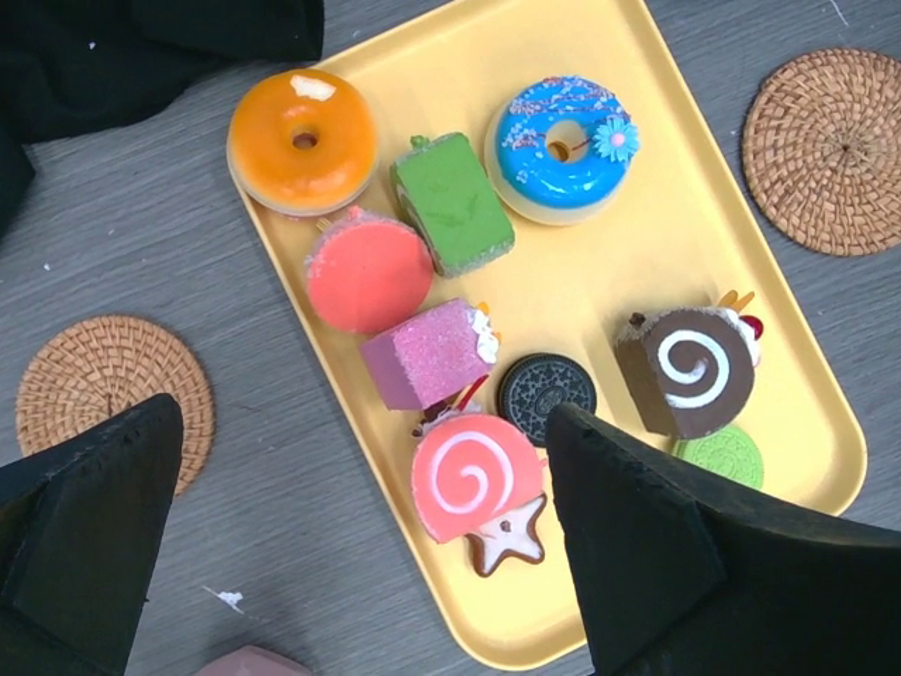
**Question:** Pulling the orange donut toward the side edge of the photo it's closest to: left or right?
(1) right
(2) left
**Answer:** 2

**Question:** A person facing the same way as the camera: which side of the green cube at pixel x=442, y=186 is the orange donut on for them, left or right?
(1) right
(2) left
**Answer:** 2

